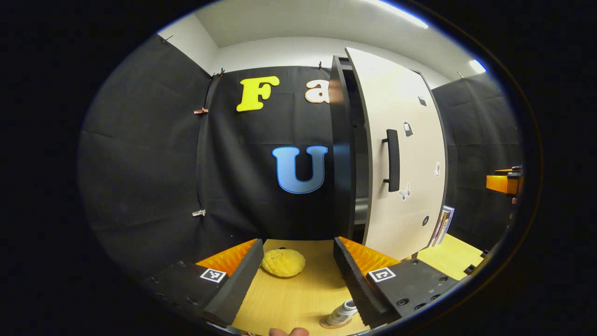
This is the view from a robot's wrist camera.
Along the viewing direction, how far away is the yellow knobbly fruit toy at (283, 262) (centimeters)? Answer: Approximately 45.8 cm.
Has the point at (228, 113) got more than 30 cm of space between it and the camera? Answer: Yep.
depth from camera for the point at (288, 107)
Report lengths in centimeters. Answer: Approximately 82.2 cm.
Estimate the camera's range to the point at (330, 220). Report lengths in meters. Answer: Approximately 0.839 m.
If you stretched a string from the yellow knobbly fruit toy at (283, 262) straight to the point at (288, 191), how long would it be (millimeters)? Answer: Approximately 456 mm.
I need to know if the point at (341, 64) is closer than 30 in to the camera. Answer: Yep.
